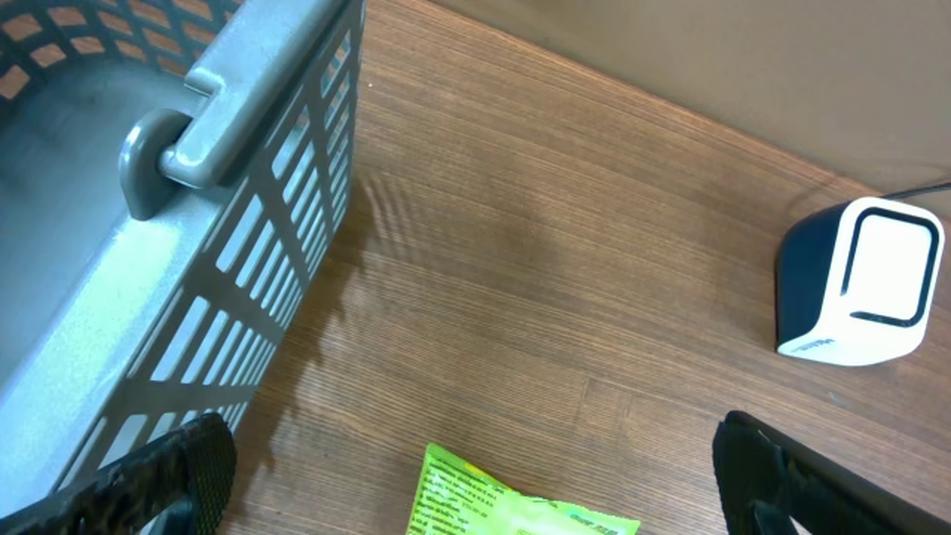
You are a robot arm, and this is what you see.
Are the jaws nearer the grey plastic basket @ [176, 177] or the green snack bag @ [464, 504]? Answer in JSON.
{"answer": "grey plastic basket"}

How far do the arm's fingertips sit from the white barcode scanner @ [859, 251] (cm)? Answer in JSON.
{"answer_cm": 39.2}

